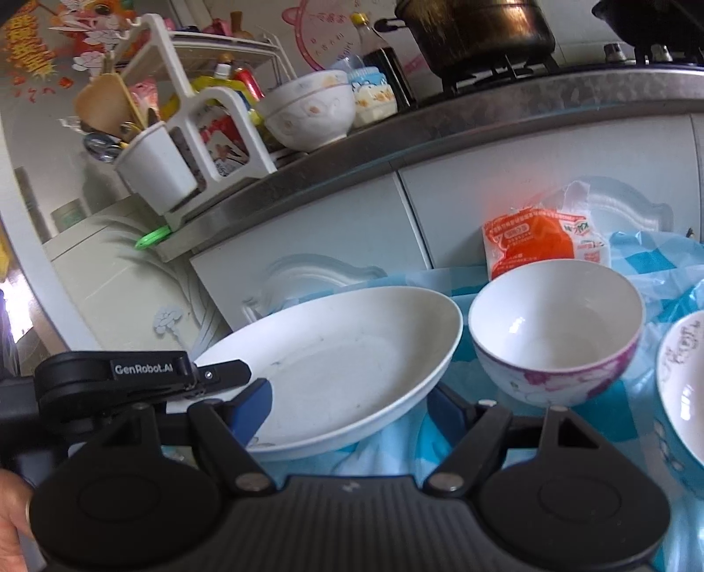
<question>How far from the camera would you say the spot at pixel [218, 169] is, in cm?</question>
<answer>~40.6 cm</answer>
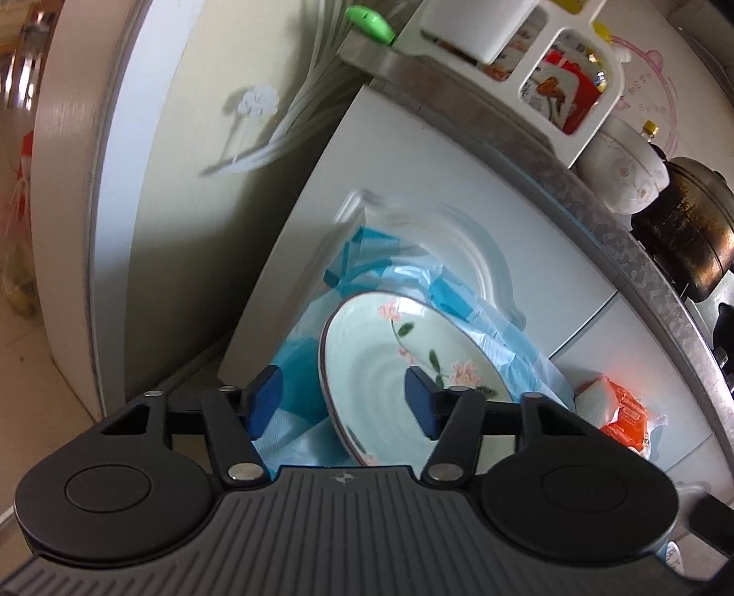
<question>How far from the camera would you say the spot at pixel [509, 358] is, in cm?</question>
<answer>~33.6 cm</answer>
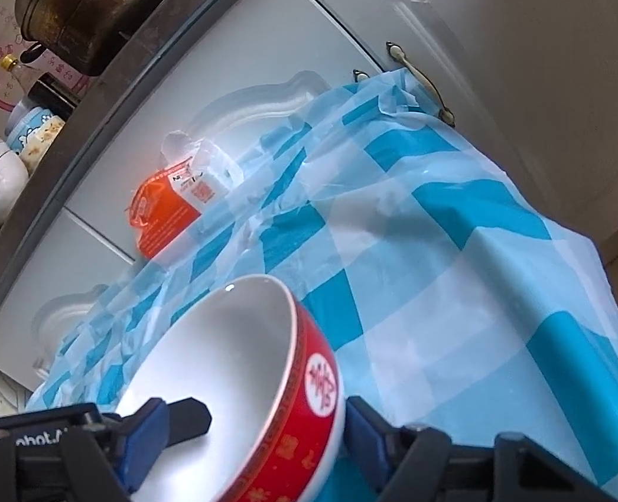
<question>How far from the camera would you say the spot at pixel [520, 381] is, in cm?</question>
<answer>~11.8 cm</answer>
